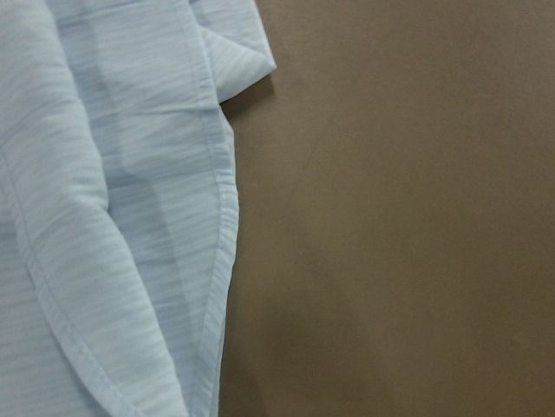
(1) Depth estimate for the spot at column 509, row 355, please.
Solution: The camera is separated from the spot at column 509, row 355 by 0.188 m.
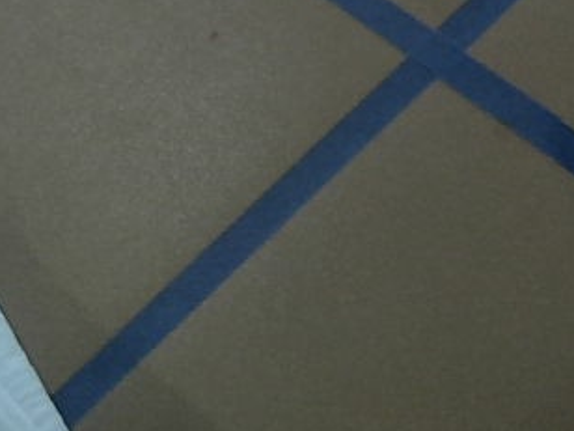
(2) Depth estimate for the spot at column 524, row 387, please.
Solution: The camera is separated from the spot at column 524, row 387 by 0.195 m.
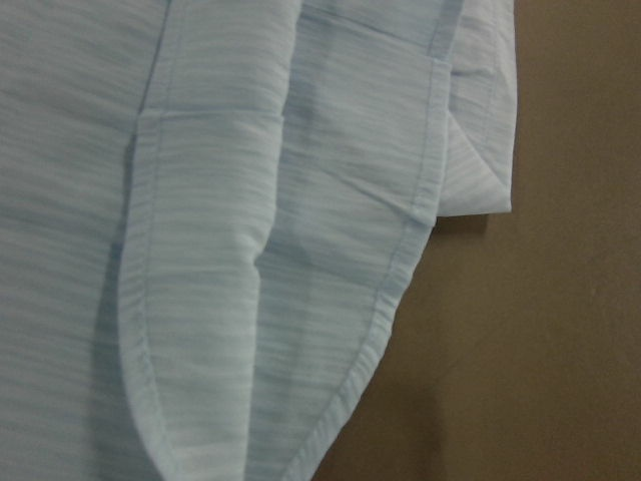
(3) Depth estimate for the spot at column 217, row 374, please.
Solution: The camera is separated from the spot at column 217, row 374 by 0.149 m.
